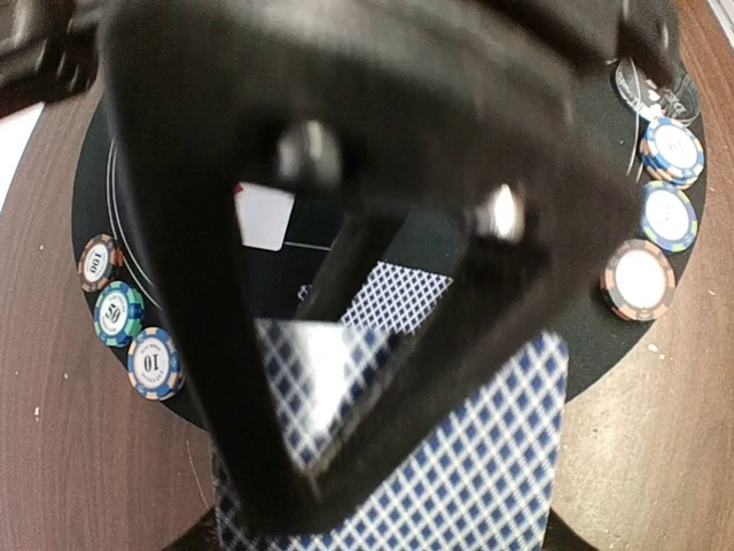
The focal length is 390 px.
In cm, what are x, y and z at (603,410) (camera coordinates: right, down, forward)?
(10.7, 5.8, 15.4)

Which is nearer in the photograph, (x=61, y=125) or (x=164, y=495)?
(x=164, y=495)

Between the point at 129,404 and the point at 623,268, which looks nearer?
the point at 623,268

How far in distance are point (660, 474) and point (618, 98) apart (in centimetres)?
21.0

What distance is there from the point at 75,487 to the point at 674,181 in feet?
1.411

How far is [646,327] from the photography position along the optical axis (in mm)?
156

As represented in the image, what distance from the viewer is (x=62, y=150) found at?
0.889ft

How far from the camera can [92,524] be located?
0.185m

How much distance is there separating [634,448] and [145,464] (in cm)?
26.9

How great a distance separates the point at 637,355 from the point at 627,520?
8.4 cm

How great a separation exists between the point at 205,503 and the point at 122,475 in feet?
0.224

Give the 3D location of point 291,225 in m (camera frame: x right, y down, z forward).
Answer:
(-0.045, -0.033, 0.199)

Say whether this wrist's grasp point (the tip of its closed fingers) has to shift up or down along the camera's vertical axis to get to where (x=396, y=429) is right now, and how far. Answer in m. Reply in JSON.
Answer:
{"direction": "up", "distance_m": 0.032}

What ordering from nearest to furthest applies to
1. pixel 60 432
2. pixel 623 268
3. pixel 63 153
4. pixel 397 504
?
pixel 397 504 → pixel 623 268 → pixel 60 432 → pixel 63 153

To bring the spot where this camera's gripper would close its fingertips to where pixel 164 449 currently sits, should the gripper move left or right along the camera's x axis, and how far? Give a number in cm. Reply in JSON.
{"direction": "left", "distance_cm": 12.4}

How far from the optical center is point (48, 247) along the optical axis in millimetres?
244

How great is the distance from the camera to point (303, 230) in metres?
0.197

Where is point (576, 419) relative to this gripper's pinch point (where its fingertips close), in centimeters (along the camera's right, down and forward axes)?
(9.1, 0.8, 6.3)

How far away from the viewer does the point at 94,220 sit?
23.3 cm

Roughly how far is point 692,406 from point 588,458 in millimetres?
64

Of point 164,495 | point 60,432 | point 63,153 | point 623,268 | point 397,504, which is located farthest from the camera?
point 63,153

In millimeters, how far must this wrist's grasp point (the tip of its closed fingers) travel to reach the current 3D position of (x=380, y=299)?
99

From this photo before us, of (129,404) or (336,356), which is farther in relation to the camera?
(129,404)

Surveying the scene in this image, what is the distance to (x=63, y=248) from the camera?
239 millimetres

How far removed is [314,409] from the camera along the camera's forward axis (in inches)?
2.39

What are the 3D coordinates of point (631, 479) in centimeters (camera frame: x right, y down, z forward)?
(12.3, 9.3, 14.3)

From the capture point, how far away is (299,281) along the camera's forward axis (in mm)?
191
